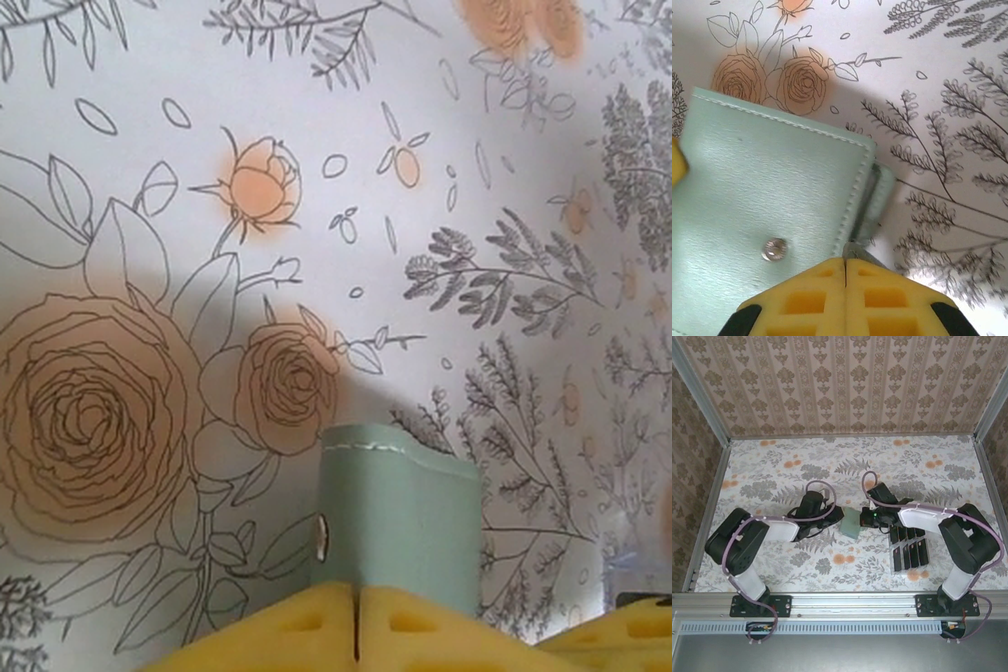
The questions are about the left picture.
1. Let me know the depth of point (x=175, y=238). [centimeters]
That's 12.3 centimeters.
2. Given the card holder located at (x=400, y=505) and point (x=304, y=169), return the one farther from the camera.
Point (x=304, y=169) is the farther one.
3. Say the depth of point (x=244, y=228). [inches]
Estimated at 5.3 inches.
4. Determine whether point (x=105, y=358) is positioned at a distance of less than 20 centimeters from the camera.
yes
